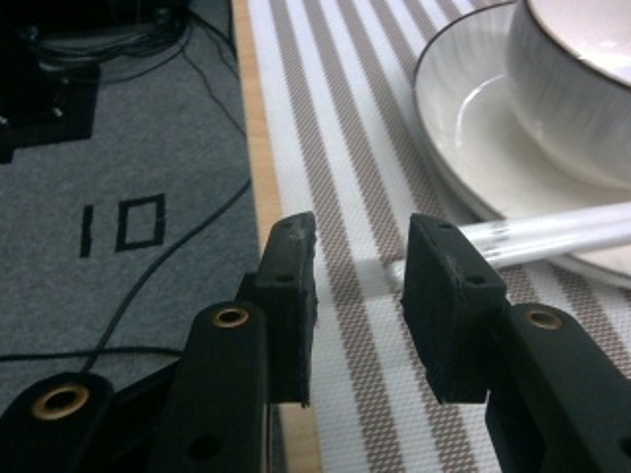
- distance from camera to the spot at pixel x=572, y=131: 15.0 cm
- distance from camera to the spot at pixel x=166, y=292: 87.2 cm
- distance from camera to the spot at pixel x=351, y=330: 15.9 cm
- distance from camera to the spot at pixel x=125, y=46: 128.1 cm
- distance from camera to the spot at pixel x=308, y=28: 27.3 cm
